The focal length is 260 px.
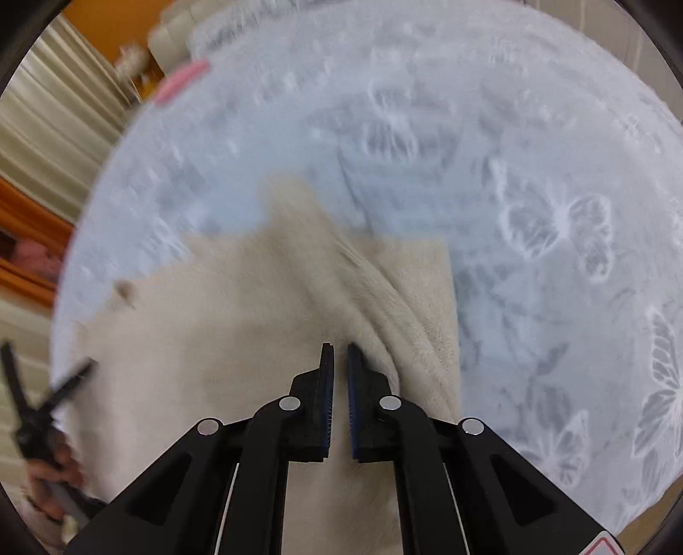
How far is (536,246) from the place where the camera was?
0.138m

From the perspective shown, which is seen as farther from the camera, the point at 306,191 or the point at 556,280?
the point at 306,191

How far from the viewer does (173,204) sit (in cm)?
27.6

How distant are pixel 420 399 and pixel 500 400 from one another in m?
0.049

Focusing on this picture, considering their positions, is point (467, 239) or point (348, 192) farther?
point (348, 192)

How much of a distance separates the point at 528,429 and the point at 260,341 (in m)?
0.173

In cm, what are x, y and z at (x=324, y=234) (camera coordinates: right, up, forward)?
(-1.2, 3.4, 17.1)

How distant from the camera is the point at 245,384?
0.154 meters

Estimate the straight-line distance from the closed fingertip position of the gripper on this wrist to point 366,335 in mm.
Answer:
17

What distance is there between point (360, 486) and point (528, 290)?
0.150 m

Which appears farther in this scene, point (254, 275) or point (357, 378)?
point (254, 275)

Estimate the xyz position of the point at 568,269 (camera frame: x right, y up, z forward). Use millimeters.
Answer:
(147, 12, 126)

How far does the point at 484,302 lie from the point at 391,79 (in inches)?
10.65

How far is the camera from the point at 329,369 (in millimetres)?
101

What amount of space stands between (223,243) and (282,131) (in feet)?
0.478

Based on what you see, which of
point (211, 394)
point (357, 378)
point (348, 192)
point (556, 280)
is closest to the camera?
point (357, 378)

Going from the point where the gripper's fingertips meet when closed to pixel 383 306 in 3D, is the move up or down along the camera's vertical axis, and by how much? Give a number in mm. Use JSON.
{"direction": "up", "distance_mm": 26}

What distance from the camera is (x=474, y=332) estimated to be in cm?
13.5

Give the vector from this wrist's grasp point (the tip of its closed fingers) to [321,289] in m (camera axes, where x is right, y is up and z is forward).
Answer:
(-0.014, 0.035, 0.025)

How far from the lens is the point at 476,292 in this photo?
0.466ft

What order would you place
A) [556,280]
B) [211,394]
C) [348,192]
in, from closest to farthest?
[556,280], [211,394], [348,192]

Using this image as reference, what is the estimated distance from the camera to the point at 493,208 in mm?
155

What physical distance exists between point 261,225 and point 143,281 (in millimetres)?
163

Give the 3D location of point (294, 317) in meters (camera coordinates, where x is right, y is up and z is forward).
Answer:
(-0.029, -0.018, 0.157)

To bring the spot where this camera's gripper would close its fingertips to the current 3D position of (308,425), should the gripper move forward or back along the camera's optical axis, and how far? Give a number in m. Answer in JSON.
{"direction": "back", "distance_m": 0.056}

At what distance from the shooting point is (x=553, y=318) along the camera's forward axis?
121 mm

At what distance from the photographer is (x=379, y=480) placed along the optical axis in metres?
0.116
